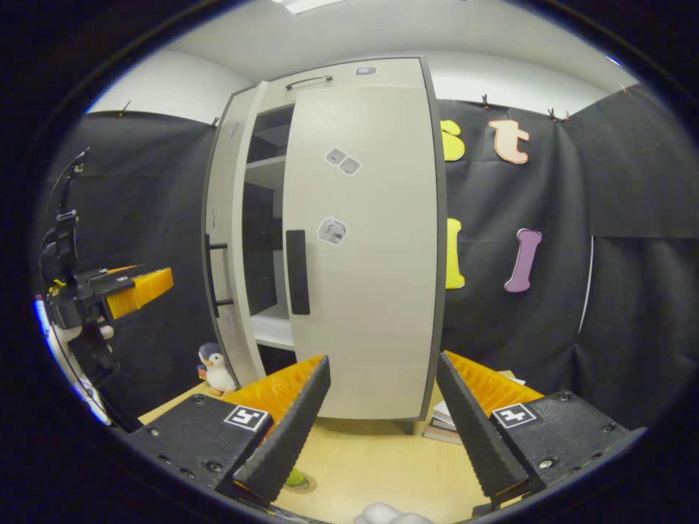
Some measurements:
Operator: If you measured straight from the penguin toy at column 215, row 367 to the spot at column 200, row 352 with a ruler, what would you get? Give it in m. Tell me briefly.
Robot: It's about 0.074 m.
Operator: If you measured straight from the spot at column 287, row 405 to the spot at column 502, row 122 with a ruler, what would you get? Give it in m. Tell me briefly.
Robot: It's about 1.206 m.
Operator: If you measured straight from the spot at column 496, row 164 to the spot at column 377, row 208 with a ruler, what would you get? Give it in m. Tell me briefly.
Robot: It's about 0.774 m.
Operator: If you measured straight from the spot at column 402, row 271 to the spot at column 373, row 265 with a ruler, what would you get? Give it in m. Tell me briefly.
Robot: It's about 0.045 m.
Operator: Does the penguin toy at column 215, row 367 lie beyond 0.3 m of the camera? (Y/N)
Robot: Y.
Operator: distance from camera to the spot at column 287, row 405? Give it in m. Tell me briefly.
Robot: Close to 0.085 m.
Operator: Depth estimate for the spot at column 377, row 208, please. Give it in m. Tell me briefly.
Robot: Depth: 0.339 m.
